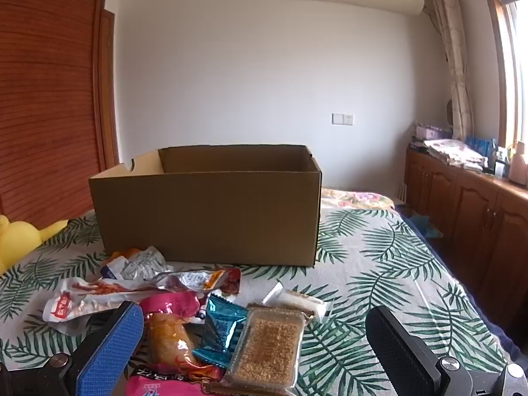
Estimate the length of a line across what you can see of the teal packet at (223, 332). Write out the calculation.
True size ≈ 3.2 cm
Endpoints: (203, 326), (239, 338)
Size in pixels = √((239 − 203)² + (338 − 326)²) = 38 px
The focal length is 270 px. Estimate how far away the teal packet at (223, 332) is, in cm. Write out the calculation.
Distance = focal length × true size ÷ size in pixels = 270 × 3.2 ÷ 38 = 22.7 cm
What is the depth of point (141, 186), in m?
0.309
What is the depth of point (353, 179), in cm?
214.7
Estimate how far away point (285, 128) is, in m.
2.035
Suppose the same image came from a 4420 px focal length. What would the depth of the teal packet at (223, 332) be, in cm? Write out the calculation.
Distance = focal length × true size ÷ size in pixels = 4420 × 3.2 ÷ 38 = 372.2 cm
